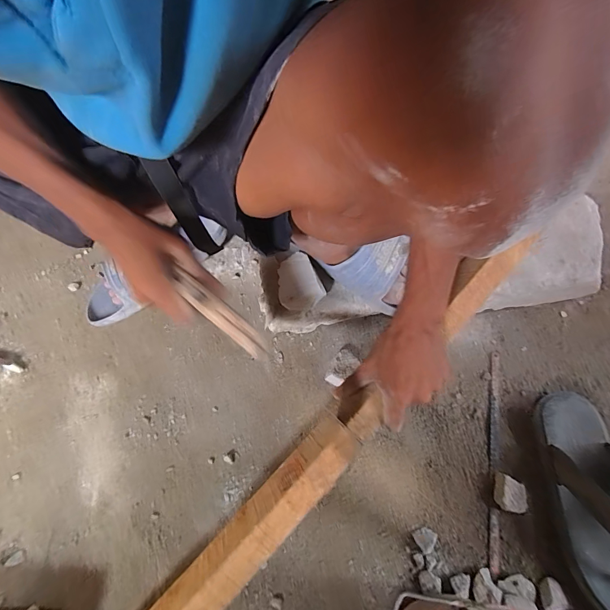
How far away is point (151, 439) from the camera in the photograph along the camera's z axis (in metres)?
0.519

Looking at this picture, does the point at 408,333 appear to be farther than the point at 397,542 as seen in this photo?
No

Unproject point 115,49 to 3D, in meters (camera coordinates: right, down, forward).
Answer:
(-0.086, -0.116, 0.159)

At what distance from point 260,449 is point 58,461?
0.299 meters

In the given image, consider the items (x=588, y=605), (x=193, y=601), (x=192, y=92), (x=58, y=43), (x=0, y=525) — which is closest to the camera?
(x=58, y=43)

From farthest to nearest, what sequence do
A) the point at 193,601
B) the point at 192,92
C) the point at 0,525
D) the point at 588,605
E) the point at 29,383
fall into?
1. the point at 29,383
2. the point at 0,525
3. the point at 588,605
4. the point at 193,601
5. the point at 192,92

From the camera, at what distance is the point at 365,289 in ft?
1.568

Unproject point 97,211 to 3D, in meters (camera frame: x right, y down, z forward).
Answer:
(-0.200, -0.090, 0.338)

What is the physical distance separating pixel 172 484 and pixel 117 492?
0.253ft

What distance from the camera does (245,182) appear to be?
280 mm

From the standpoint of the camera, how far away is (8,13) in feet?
0.486

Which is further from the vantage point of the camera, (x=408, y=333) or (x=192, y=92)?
(x=408, y=333)

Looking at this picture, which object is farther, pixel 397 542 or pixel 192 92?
pixel 397 542

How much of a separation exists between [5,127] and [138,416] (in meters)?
0.395

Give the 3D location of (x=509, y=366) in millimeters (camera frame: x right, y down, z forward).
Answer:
(312, 93, 534)

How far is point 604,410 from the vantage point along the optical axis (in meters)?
0.500

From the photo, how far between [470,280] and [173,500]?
1.623 ft

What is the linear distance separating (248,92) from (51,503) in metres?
0.586

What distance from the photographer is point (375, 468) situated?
484 millimetres

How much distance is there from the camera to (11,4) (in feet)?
0.474

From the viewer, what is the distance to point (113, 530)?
47.2 centimetres

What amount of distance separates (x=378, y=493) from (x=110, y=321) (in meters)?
0.477

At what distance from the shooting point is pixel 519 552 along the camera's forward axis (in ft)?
1.438
